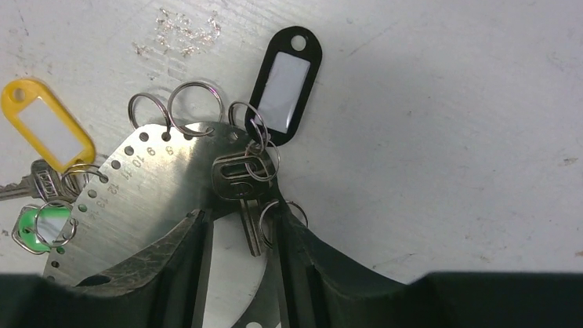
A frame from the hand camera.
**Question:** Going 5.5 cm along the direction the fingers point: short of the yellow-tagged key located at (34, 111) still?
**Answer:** no

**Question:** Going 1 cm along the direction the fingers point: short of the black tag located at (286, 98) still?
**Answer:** yes

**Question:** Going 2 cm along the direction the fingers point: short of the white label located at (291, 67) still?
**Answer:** yes

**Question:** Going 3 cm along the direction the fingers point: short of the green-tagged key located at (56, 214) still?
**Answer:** no

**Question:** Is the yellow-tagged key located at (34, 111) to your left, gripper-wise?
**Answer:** yes

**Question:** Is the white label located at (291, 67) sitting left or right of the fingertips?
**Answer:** Right, I think.

